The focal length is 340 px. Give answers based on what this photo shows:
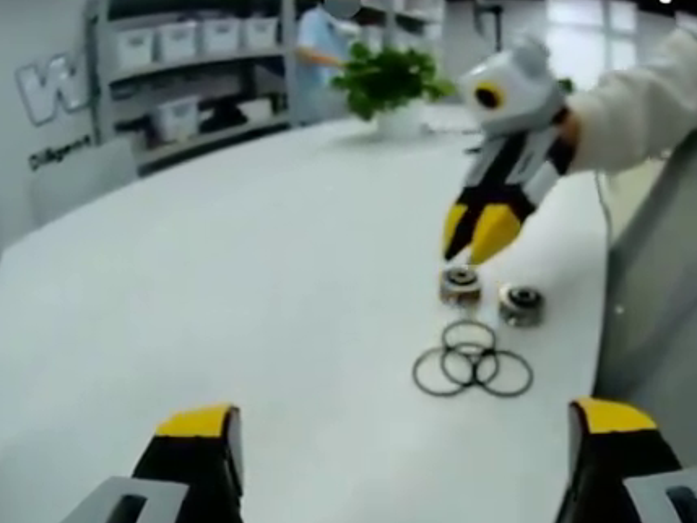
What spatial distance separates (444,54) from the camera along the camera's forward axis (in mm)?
4326

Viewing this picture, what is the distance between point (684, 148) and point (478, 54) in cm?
495.8

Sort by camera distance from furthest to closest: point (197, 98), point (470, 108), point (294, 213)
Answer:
point (197, 98) > point (294, 213) > point (470, 108)

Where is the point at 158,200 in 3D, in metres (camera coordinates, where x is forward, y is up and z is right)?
(0.700, 0.132, -0.441)

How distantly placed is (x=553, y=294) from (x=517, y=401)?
0.449ft

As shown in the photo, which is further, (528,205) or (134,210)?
(134,210)

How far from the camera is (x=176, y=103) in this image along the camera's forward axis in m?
2.000

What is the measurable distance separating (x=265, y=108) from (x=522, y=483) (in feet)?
9.717

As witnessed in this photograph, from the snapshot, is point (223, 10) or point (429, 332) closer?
point (429, 332)

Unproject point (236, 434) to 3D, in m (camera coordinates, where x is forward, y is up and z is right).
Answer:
(0.097, -0.055, -0.037)

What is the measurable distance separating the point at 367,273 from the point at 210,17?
9.492 ft

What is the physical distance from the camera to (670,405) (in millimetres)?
122

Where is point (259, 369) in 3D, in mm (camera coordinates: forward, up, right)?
(254, -83, -71)

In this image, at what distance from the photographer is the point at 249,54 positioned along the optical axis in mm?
2058

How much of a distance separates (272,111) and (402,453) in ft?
9.810

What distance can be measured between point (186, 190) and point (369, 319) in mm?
629

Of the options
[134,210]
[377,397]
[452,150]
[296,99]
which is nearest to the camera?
[377,397]

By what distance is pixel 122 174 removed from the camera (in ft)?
3.393

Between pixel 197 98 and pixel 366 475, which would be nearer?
pixel 366 475

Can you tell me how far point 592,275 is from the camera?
0.992 ft

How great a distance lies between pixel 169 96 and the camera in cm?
224.7

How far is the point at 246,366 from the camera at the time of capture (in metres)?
0.257

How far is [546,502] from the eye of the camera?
0.131m
